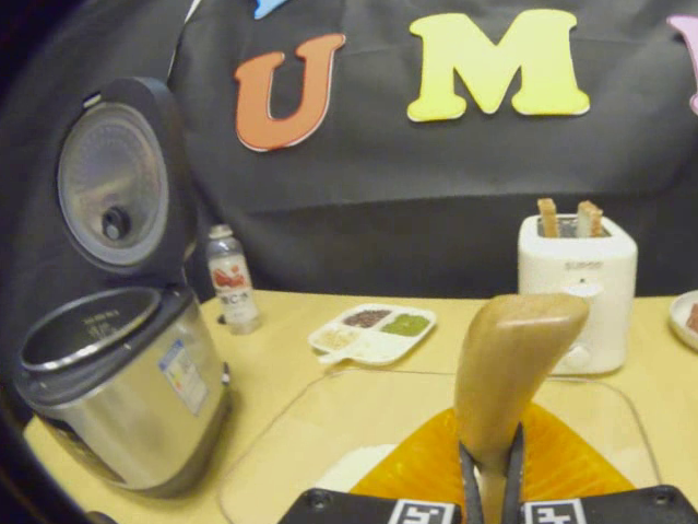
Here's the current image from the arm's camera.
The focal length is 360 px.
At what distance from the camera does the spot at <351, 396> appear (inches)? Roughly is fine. Roughly 15 in.
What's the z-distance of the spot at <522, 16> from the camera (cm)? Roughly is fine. Roughly 50 cm.
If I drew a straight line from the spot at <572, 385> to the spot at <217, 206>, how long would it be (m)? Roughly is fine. Roughly 0.82 m.
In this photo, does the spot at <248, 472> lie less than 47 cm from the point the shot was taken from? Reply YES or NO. YES.
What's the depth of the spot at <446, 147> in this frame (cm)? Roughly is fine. Roughly 63 cm.
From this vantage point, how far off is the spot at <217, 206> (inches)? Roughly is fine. Roughly 32 in.
